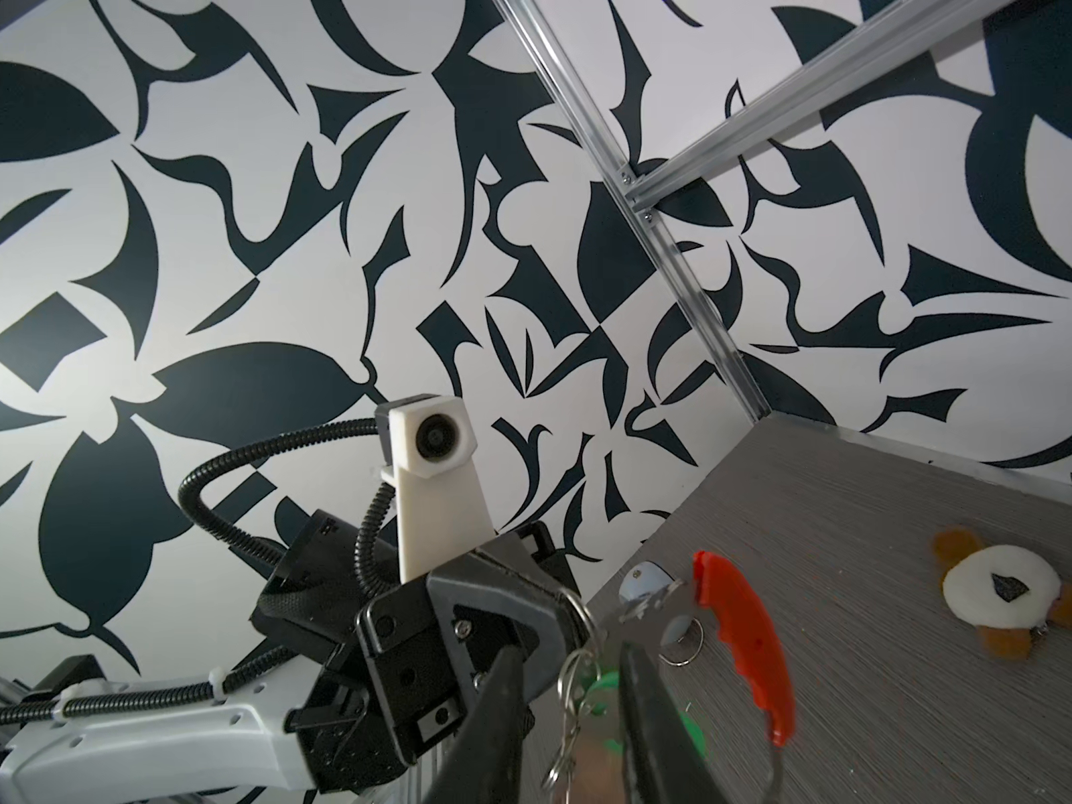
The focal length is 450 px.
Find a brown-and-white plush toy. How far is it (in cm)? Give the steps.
Pixel: (1002, 587)
Endpoints: (977, 629), (1035, 553)
Span in pixels = √((1035 − 977)² + (629 − 553)²) = 96 px
Physical span ≈ 7.4 cm
Depth = focal length × physical span / span in pixels = 450 × 7.4 / 96 = 34.7 cm
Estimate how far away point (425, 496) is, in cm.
21.7
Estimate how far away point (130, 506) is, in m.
0.57
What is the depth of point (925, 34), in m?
0.28
